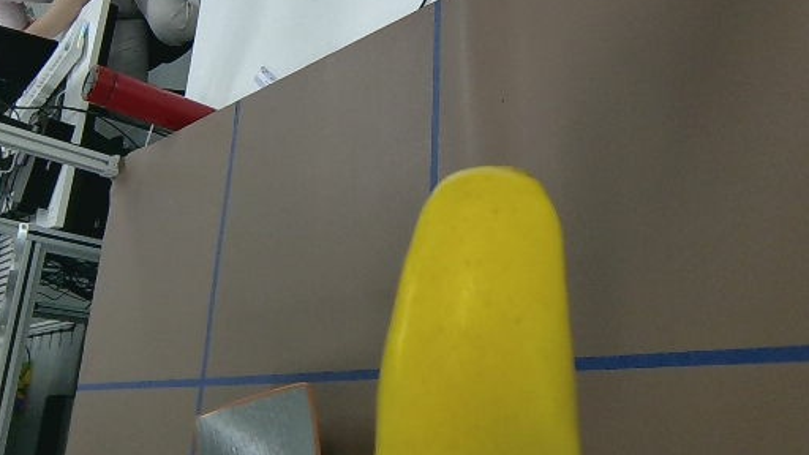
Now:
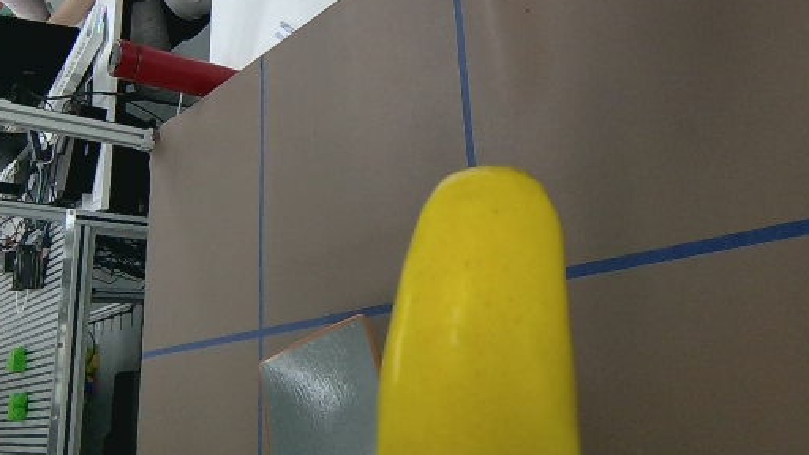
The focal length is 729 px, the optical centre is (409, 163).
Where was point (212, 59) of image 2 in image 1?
[188, 93]
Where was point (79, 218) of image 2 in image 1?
[31, 233]
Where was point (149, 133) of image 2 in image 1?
[114, 160]
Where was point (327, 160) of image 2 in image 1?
[291, 216]
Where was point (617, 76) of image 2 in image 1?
[581, 179]
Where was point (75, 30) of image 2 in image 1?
[53, 43]
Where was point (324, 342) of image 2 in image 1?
[265, 404]
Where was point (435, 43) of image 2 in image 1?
[410, 117]
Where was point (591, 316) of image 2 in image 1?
hidden
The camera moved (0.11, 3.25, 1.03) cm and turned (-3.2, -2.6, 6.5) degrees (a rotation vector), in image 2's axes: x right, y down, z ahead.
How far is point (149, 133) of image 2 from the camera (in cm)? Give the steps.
Match in image 1: (114, 160)
Lens distortion: small
With the camera's turn undone = (114, 160) rotated by (3.2, 2.6, -6.5) degrees = (151, 151)
Disparity in y = 151 − 133 = 18 px
Pixels from centre = 151 − 163 = -12 px
Depth = (focal length × move down − pixels from centre × move ahead) ÷ disparity = (729 × 3.25 − (-12) × 1.03) ÷ 18 = (2369.25 − (-12.36)) ÷ 18 = 2381.61 ÷ 18 = 132.3 cm
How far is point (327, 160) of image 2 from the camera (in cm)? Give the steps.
Match in image 1: (291, 216)
Lens distortion: small
With the camera's turn undone = (291, 216) rotated by (3.2, 2.6, -6.5) degrees = (329, 186)
Disparity in y = 186 − 160 = 26 px
Pixels from centre = 186 − 163 = 23 px
Depth = (focal length × move down − pixels from centre × move ahead) ÷ disparity = (729 × 3.25 − 23 × 1.03) ÷ 26 = (2369.25 − 23.69) ÷ 26 = 2345.56 ÷ 26 = 90.2 cm
